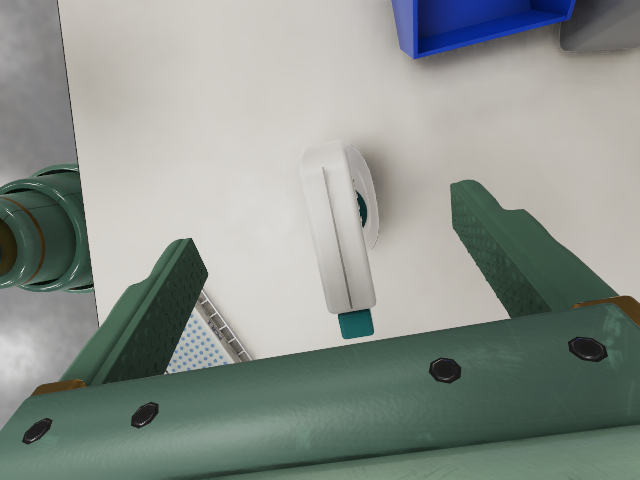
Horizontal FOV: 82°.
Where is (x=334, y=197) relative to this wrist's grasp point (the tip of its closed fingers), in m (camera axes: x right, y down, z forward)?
(0.006, -0.016, 0.015)

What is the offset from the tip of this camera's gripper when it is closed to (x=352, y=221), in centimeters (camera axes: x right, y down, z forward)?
(1.4, -0.5, 1.5)

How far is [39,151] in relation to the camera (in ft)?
4.605

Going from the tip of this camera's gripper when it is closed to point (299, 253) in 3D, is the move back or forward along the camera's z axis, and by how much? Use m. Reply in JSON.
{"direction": "forward", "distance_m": 0.295}

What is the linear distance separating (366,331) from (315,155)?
0.087m

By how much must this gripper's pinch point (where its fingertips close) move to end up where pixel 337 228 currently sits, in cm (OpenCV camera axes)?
(0.8, -0.2, 1.6)

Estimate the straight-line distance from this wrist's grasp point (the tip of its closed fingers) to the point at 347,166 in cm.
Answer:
3.5

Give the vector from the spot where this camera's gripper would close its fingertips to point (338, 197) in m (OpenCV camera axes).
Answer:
(0.008, -0.016, 0.015)

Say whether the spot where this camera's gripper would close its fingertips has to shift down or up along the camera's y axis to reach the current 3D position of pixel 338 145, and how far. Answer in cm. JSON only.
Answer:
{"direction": "up", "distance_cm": 4.3}

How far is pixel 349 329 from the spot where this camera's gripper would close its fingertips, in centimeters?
5.4

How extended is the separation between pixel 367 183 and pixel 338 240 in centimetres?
14.8

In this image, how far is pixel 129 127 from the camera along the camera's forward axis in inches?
17.43

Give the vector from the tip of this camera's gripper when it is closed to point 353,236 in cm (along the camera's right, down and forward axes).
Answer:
(1.5, 0.2, 1.6)

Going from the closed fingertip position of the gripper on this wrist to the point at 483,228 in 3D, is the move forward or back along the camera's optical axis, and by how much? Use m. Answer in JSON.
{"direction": "back", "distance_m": 0.041}

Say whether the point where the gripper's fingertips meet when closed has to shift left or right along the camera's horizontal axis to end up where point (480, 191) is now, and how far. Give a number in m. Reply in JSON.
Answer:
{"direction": "right", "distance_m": 0.056}

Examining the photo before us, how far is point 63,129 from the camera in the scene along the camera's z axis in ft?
4.533

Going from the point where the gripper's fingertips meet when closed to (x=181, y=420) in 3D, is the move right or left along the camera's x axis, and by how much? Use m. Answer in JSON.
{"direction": "left", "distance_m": 0.023}

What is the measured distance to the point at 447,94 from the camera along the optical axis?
1.327ft

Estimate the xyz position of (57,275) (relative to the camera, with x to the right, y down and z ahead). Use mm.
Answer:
(-551, 74, 772)

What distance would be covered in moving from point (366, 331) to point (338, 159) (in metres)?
0.082
